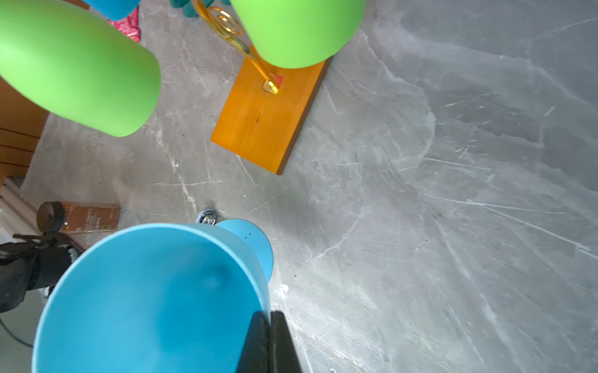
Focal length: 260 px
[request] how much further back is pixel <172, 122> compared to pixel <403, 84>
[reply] 9.1 cm
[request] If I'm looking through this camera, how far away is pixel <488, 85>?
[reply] 31.5 cm
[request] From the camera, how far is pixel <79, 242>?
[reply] 46.1 cm
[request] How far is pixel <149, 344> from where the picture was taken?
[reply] 12.1 cm
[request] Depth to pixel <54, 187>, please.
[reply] 49.7 cm
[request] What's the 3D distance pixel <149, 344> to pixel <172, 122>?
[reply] 38.3 cm
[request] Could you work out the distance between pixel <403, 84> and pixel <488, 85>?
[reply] 8.4 cm
